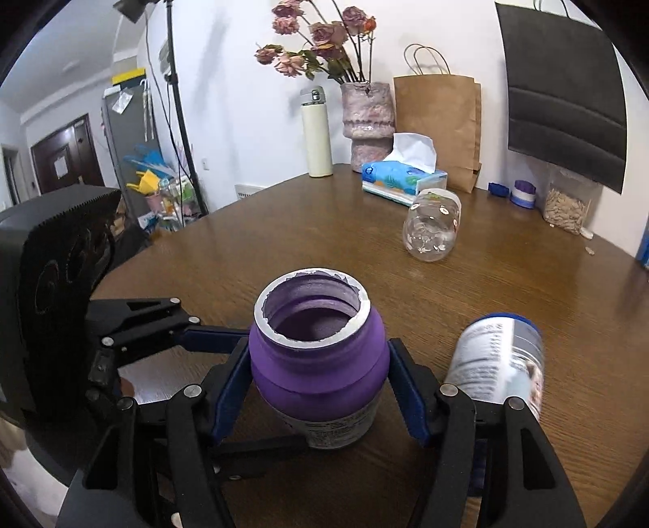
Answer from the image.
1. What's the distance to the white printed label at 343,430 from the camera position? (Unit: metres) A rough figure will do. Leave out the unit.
0.10
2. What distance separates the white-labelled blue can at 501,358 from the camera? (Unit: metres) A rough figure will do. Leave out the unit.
0.09
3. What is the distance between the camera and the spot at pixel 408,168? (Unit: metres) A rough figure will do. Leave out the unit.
0.38
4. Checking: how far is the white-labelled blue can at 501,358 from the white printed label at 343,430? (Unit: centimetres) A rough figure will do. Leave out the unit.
8
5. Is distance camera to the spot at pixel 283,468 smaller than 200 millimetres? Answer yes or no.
yes
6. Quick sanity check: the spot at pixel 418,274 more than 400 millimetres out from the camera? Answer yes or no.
no
